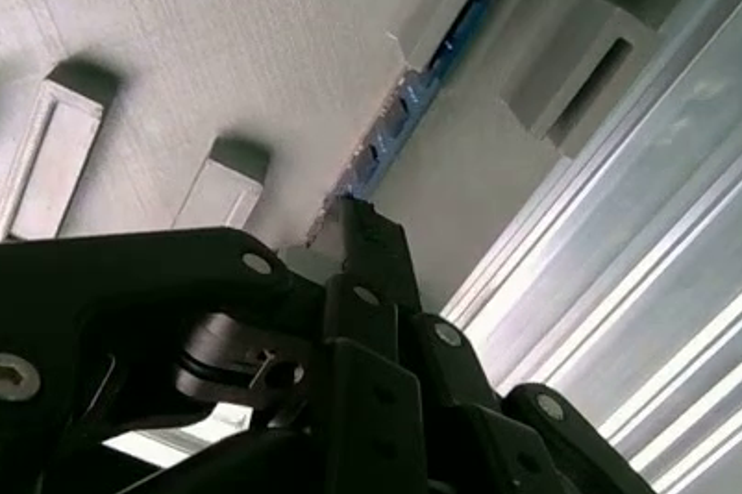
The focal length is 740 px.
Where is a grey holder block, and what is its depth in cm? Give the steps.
Location: (224, 193)
Edge pixels: (196, 177), (254, 206)
Apparent size = √((254 - 196)² + (206 - 177)²) = 65 px
True size ≈ 1.8 cm
Depth = focal length · true size / apparent size = 740 · 1.8 / 65 = 20.5 cm
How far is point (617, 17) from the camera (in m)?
0.17
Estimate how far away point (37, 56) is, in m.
0.20
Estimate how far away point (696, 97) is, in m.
0.21
